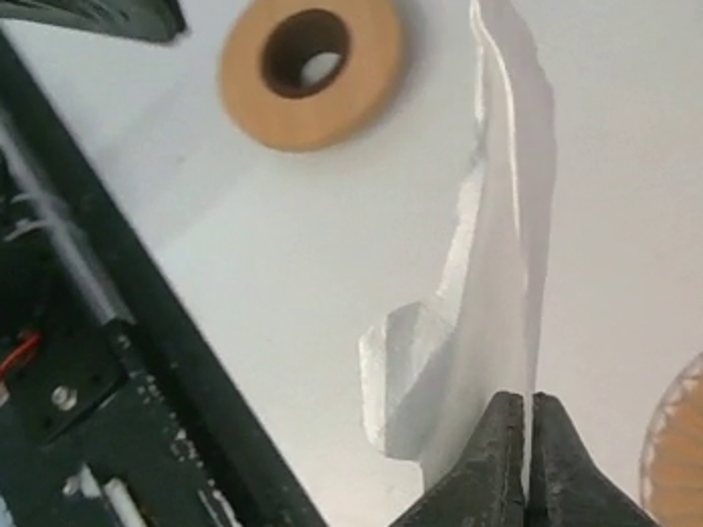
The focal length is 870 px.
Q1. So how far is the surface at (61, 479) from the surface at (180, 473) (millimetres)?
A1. 79 mm

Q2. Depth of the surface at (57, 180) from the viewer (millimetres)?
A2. 640 mm

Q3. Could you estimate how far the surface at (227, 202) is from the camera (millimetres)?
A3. 573 mm

